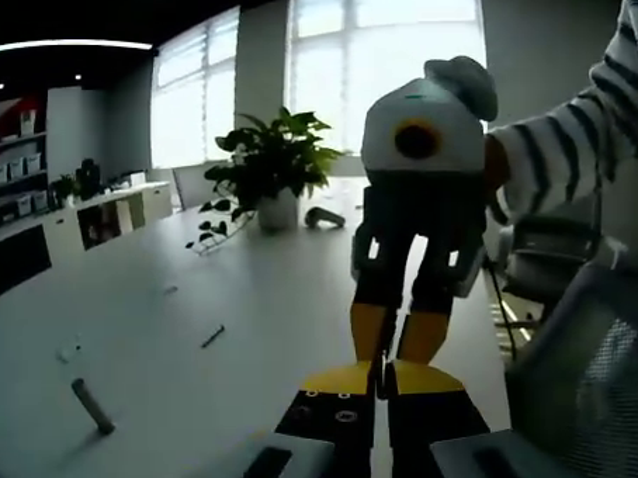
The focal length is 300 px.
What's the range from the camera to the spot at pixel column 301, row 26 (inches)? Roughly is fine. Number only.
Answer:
90
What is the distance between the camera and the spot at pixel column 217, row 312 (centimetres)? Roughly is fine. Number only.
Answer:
46
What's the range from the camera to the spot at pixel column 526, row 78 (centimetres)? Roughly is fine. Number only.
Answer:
161
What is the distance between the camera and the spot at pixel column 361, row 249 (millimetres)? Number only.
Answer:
181
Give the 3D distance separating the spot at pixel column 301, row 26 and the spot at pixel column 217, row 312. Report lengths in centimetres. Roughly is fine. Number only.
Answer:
278
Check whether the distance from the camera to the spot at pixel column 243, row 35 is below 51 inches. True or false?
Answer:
false
